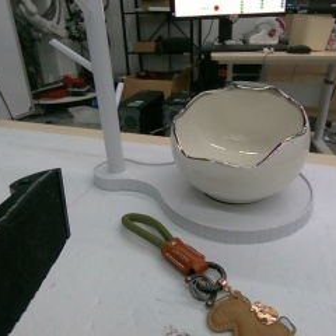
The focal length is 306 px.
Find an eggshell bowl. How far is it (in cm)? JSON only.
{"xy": [241, 143], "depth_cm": 35.3}
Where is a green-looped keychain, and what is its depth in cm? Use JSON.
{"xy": [199, 269], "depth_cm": 23.8}
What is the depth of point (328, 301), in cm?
22.0
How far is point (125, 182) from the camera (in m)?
0.358
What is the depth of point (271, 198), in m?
0.318
